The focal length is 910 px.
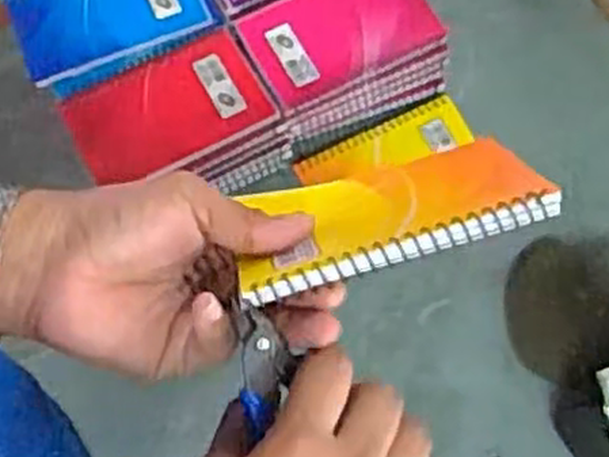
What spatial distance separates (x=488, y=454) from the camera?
0.597 m

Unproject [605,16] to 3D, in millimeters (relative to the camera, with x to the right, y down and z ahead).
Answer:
(232, -163, 697)

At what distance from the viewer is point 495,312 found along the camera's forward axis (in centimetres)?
62.6

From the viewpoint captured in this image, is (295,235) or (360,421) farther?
(295,235)

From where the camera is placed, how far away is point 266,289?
0.355 metres

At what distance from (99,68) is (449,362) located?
31.9cm

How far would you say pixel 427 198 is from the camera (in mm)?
385

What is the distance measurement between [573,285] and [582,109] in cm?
14.5

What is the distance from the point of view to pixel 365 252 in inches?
14.00

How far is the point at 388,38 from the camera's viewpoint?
2.124 feet

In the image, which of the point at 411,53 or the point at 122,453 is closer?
the point at 122,453

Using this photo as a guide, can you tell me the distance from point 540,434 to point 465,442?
49mm

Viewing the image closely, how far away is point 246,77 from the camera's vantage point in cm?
63.6

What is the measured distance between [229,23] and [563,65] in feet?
0.844

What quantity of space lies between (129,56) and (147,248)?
0.311 m

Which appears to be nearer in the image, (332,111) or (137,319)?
(137,319)

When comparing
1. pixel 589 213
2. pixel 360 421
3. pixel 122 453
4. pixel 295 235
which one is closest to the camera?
pixel 360 421

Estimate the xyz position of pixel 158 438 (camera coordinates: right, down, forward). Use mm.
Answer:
(-96, 138, 603)

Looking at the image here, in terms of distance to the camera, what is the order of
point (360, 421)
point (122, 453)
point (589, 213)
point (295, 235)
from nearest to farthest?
point (360, 421), point (295, 235), point (122, 453), point (589, 213)

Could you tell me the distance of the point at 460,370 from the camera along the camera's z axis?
620 mm

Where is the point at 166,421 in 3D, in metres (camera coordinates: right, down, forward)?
(-0.092, 0.128, 0.609)

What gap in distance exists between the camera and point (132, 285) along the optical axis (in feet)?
1.241

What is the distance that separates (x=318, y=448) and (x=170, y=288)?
10.4 centimetres
